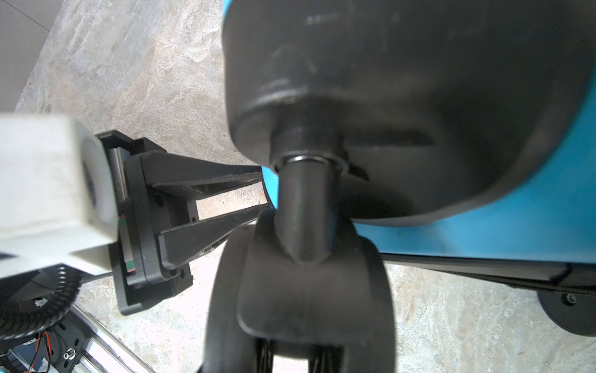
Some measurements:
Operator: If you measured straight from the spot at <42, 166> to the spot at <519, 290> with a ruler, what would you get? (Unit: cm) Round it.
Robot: ~38 cm.
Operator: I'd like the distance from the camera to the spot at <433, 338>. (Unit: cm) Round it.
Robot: ~24 cm.
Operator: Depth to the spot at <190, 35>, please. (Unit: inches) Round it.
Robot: ~13 in.
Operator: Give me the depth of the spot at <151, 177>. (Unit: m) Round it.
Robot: ~0.12 m.
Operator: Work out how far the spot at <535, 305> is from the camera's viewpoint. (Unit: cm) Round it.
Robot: ~22 cm.
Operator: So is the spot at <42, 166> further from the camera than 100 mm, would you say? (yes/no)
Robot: No.
